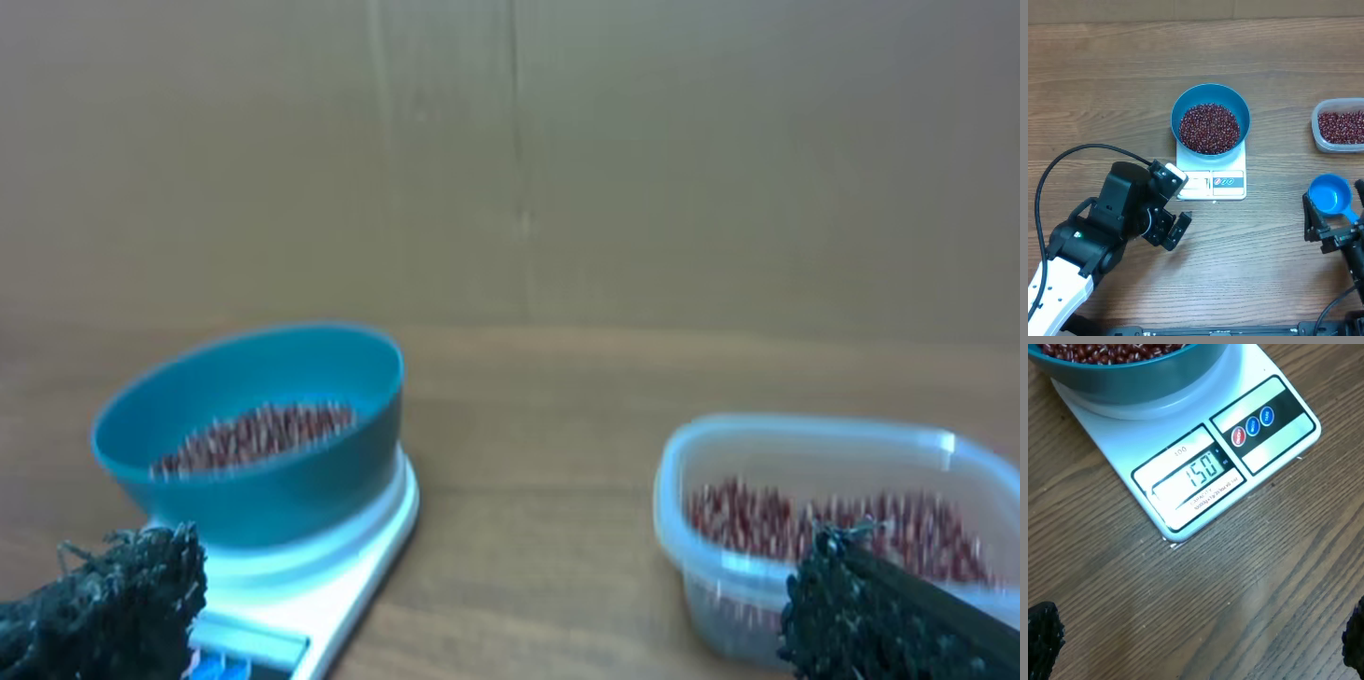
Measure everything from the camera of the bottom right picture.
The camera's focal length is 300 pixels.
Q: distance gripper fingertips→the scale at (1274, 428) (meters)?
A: Estimated at 0.180 m.
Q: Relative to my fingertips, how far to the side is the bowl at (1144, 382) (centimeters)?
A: 3.6 cm to the left or so.
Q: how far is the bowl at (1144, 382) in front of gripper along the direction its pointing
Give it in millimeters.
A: Close to 113 mm.
